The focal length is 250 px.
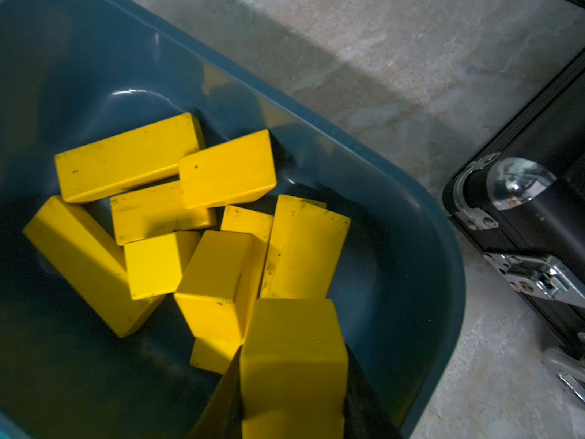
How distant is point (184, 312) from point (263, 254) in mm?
49

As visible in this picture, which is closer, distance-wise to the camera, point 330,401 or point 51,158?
point 330,401

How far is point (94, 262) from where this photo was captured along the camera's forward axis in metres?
0.145

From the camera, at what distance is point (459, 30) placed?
6.62 inches

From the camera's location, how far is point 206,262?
127 mm

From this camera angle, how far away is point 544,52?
16.8 centimetres

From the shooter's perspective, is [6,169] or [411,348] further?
[6,169]

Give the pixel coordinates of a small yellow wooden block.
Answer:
[293,342]

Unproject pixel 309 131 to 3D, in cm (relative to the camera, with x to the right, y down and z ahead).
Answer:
(0.7, -3.6, 10.7)

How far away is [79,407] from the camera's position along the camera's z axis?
4.25 inches

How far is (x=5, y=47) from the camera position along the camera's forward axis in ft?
0.385

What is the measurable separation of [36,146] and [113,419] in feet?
0.499

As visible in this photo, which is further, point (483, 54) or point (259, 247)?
point (483, 54)

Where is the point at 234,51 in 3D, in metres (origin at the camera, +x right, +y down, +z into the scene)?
(-0.040, -0.107, 0.167)

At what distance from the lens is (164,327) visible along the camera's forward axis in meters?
0.155

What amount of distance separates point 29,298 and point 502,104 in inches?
12.11

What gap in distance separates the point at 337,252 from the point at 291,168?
2.21 inches

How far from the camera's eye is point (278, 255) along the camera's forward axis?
0.135 meters
